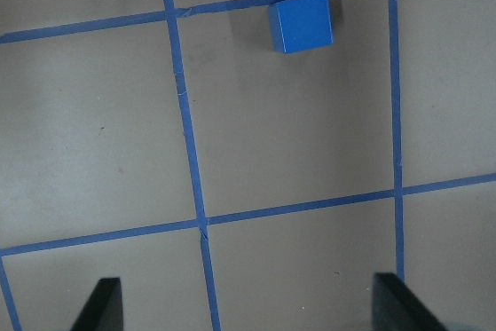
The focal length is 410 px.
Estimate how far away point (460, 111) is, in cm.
47.8
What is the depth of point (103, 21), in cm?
43.3
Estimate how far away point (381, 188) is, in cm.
49.6
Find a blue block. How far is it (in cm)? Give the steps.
Position in the image: (299, 20)
Edges: (271, 29), (329, 18)
Size in pixels = sqrt((329 - 271)**2 + (29 - 18)**2) = 59 px
Real size ~ 5.9 cm
Distance from the camera = focal length * real size / size in pixels = 410 * 5.9 / 59 = 41.0 cm
